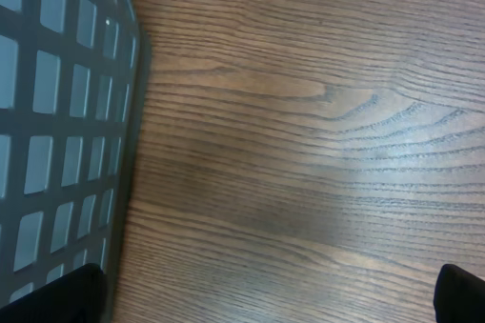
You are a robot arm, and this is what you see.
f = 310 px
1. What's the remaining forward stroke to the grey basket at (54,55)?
Roughly 3.0 inches.
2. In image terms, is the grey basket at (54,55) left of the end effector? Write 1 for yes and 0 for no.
1
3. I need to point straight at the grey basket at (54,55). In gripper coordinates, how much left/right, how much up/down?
3.8 inches left, 2.3 inches up.
